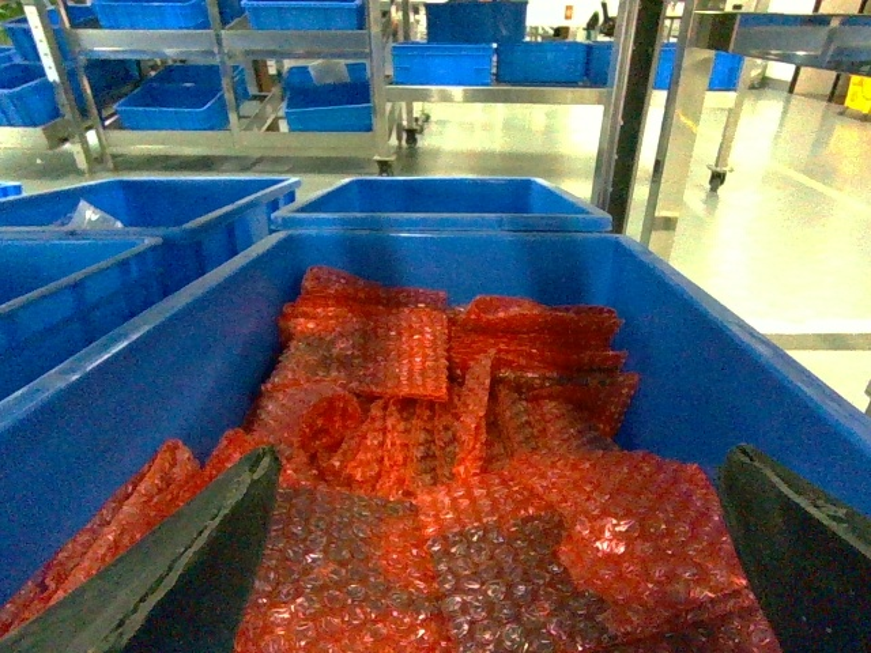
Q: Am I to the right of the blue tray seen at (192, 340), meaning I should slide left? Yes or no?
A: Yes
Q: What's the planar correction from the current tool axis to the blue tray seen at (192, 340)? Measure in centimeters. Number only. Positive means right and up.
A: -17.7, -10.8
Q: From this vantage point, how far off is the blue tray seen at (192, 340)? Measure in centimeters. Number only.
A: 35.2
